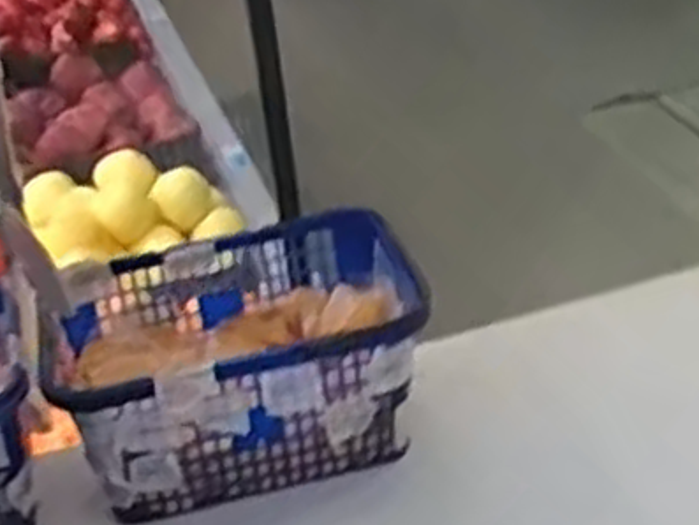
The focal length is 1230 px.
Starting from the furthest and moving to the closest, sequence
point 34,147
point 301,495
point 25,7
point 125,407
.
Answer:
1. point 25,7
2. point 34,147
3. point 301,495
4. point 125,407

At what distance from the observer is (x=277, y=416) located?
840 millimetres

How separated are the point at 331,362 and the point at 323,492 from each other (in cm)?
11.8

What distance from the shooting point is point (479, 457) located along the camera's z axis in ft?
2.93

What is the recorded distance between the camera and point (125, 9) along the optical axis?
8.616 feet

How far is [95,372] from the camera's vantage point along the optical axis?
947mm

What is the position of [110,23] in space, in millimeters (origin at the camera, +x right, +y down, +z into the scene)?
(-476, -474, 2439)

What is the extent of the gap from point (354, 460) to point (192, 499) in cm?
11.9

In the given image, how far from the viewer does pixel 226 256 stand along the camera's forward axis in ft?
3.18

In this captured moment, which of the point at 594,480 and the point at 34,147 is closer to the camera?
the point at 594,480

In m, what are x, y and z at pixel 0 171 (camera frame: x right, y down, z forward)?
(-0.417, -0.108, 1.464)

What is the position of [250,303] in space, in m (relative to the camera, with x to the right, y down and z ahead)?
(-0.079, 0.033, 0.989)

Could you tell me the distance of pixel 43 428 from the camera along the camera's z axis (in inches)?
40.52

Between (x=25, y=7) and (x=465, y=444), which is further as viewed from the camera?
(x=25, y=7)

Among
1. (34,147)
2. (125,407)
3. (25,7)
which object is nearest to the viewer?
(125,407)

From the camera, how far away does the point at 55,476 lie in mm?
921

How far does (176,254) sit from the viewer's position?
0.96m

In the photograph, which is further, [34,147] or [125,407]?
[34,147]

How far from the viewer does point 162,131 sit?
6.601 ft

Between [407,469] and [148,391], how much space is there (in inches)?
8.24

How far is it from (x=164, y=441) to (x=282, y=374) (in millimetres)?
92

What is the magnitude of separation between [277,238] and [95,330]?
0.16 metres

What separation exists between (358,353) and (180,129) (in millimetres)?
1278
